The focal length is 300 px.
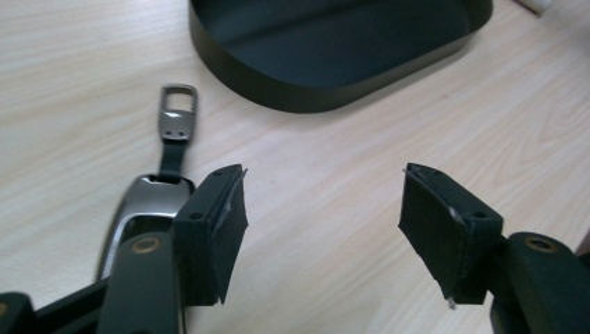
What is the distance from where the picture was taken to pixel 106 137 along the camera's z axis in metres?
0.17

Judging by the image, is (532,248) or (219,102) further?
(219,102)

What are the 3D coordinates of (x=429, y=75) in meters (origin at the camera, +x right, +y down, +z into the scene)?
(0.117, -0.080, 0.262)

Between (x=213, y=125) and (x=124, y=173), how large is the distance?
56 mm

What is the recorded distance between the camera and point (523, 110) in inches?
10.96

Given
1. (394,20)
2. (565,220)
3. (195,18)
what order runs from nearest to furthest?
1. (195,18)
2. (565,220)
3. (394,20)

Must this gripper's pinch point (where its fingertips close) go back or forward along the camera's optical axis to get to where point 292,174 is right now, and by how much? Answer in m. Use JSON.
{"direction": "forward", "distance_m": 0.075}

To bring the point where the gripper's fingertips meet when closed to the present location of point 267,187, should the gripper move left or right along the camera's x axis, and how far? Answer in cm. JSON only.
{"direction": "left", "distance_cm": 2.6}

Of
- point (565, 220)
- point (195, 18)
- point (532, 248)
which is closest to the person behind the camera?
point (532, 248)

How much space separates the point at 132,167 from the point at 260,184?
7.1 cm

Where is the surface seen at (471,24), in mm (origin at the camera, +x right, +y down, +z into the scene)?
(178, -145, 304)

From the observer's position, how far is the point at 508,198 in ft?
0.75

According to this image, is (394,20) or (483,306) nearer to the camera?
(483,306)

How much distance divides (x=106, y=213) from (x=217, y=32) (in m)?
0.14

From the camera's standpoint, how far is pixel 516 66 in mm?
307

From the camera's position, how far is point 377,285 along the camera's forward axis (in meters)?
0.17

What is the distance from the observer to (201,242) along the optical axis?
0.227ft

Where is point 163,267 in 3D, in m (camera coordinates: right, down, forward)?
(-0.027, 0.020, 0.061)

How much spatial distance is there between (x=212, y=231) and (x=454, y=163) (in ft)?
0.69

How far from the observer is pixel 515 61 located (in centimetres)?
30.9

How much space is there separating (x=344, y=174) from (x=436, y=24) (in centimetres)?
20.6

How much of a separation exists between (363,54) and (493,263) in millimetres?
214

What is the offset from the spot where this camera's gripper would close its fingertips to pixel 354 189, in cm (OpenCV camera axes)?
(2.8, 0.7, 8.2)

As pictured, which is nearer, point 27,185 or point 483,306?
point 27,185

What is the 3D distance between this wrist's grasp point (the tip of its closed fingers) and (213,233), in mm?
52

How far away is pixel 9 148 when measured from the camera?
152mm

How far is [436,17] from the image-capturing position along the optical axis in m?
0.30
